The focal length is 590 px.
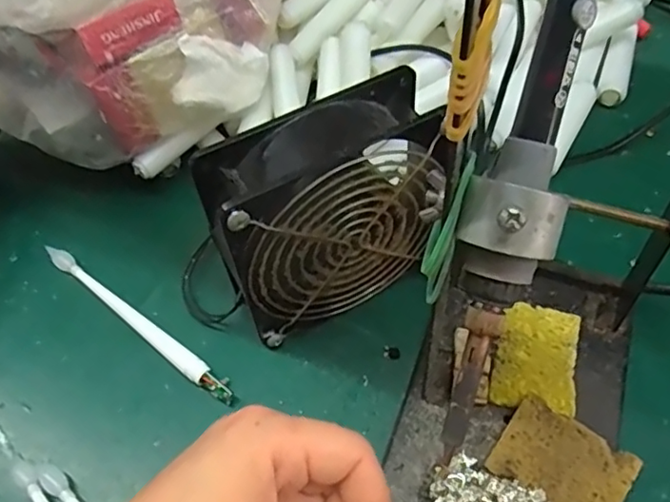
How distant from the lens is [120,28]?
0.31 m

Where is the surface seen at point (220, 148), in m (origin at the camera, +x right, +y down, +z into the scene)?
(-0.050, -0.045, 0.259)

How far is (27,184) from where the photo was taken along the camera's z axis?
417 millimetres

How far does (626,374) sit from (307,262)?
17.1cm

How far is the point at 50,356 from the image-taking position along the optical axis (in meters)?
0.34

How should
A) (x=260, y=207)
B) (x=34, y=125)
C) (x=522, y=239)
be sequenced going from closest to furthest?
1. (x=522, y=239)
2. (x=260, y=207)
3. (x=34, y=125)

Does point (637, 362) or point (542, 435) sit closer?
point (542, 435)

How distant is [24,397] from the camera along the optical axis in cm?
32.1

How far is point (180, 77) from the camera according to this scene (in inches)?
13.47

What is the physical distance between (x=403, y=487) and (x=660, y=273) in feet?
0.62

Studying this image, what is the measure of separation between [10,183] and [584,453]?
39.6 cm

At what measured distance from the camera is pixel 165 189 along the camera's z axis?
1.327 ft

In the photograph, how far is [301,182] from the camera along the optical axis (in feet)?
0.81

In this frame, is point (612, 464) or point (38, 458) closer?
point (612, 464)

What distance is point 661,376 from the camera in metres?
0.30

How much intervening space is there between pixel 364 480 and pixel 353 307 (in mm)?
135

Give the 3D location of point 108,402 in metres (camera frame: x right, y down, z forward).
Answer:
(-0.121, 0.082, 0.319)

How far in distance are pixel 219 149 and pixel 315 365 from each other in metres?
0.13

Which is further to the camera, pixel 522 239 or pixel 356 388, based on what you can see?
pixel 356 388

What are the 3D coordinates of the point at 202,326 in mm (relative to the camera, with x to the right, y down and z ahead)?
(-76, 44, 342)

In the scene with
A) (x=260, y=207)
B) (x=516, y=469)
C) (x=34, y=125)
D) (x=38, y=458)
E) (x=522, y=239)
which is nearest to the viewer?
(x=522, y=239)

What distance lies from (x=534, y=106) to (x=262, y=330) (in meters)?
0.19

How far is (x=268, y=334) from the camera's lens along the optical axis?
325 millimetres
